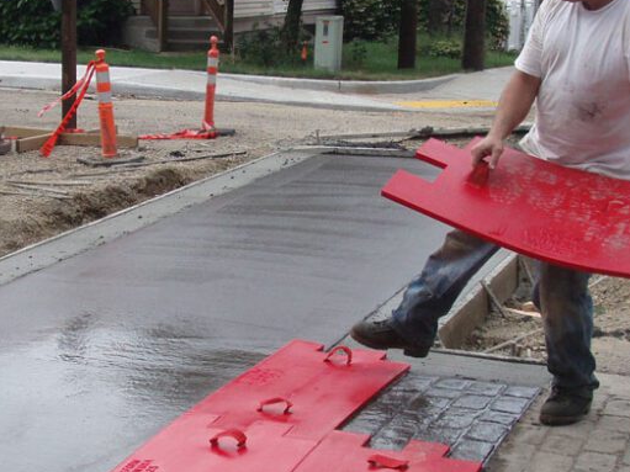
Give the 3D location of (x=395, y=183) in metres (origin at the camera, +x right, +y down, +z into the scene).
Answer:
(0.32, -0.21, 5.05)

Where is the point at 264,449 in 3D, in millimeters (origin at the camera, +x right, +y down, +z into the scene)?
(-184, 774, 4555)

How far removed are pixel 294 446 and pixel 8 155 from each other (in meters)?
7.45

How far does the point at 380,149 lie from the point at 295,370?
23.4 ft

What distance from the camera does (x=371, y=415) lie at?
4923 mm

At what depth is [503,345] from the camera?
652cm

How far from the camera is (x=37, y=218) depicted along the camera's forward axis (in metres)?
9.00

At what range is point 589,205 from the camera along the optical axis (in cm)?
481

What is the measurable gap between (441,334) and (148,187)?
190 inches

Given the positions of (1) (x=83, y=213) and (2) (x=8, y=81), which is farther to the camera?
(2) (x=8, y=81)

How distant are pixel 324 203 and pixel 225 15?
17.2m

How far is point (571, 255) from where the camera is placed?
184 inches

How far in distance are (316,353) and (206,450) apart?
1.30 meters

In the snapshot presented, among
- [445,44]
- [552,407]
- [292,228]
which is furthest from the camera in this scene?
[445,44]

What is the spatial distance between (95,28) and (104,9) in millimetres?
455

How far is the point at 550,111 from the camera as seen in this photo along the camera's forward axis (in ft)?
16.2

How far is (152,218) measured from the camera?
9056 mm

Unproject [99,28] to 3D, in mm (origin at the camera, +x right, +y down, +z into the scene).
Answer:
(-4615, -4432, 26776)

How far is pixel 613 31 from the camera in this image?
15.4ft

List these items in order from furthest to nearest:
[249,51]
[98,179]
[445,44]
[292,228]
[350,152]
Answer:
[445,44] → [249,51] → [350,152] → [98,179] → [292,228]

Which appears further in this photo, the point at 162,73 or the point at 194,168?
the point at 162,73

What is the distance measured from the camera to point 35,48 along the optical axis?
2547 centimetres

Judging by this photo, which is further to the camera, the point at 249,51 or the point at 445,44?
the point at 445,44
